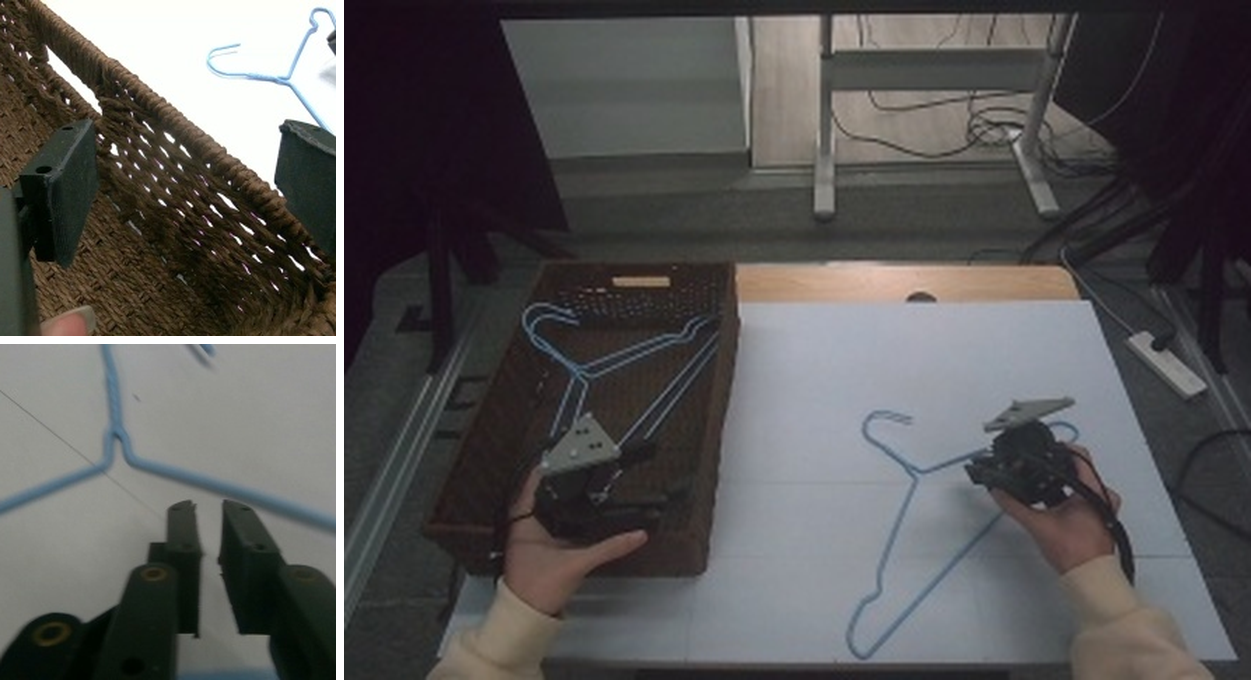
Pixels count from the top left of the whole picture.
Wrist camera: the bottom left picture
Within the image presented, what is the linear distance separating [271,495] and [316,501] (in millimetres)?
22

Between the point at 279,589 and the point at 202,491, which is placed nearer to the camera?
the point at 279,589

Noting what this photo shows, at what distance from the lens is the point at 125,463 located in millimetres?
150

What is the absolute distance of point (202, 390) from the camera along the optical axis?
0.530 ft

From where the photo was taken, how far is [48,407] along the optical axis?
16.2 centimetres

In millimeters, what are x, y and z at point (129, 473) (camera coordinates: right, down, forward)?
(-19, -19, 149)

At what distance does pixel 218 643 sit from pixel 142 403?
12.2cm

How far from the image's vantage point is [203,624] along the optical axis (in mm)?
126

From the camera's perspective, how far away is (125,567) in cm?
13.5

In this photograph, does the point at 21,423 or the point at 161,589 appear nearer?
the point at 161,589

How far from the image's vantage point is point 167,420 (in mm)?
157

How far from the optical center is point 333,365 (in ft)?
0.535

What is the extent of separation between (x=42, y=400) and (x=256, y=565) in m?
0.146

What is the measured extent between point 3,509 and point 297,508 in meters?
0.138

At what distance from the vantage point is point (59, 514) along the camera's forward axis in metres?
0.144

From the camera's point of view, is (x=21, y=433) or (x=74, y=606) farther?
(x=21, y=433)

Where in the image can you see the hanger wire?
(115, 438)

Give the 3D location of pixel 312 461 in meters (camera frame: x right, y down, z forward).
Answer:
(0.071, -0.025, 0.147)
